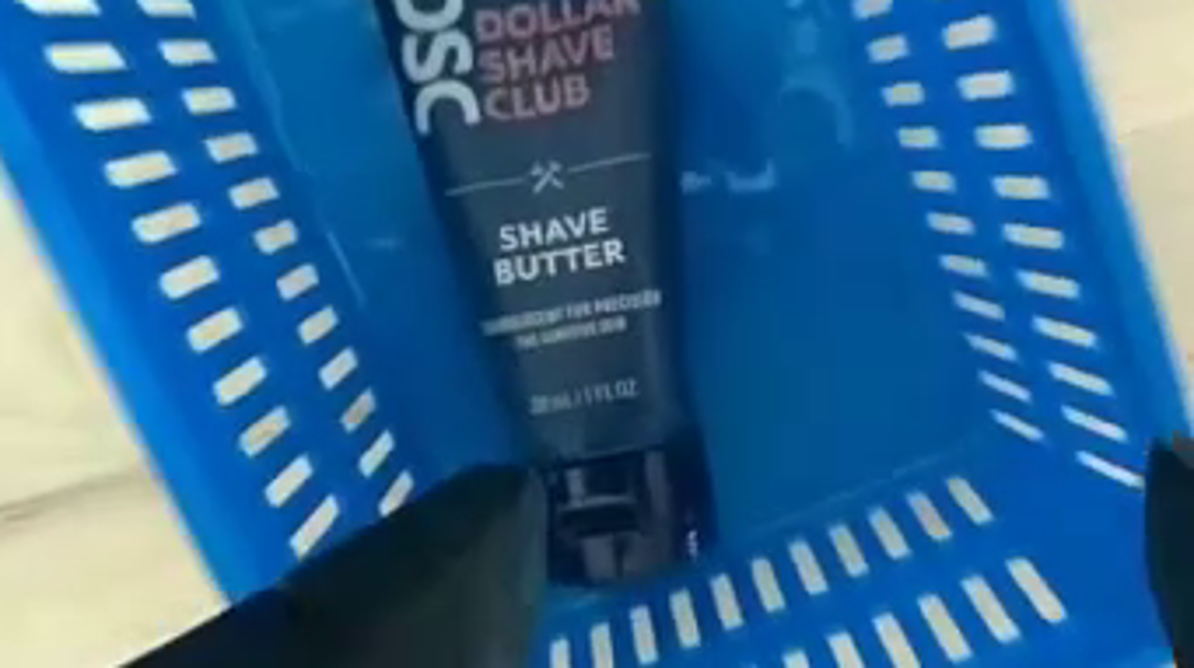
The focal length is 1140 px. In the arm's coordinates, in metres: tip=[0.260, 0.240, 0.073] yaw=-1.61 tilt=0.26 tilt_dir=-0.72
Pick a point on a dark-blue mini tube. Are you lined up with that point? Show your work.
Dark-blue mini tube: pixel (533, 201)
Where the gripper would land: (717, 324)
Error right in the image ~ -0.029 m
Error up in the image ~ 0.023 m
Image right, in the arm's axes = (cos(yaw), sin(yaw)) = (cos(-1.61), sin(-1.61)) = (-0.039, -0.999)
Image up, in the arm's axes = (-sin(yaw), cos(yaw)) = (0.999, -0.039)
Move = error right * image right + error up * image up = -0.029 * (-0.039, -0.999) + 0.023 * (0.999, -0.039) = (0.024, 0.028) m
Target = tip + move = (0.260, 0.240) + (0.024, 0.028) = (0.284, 0.268) m
Length of the move = sqrt(0.024**2 + 0.028**2) = 0.037 m
Lined up (within 0.02 m)? 0.037 >= 0.02, so no
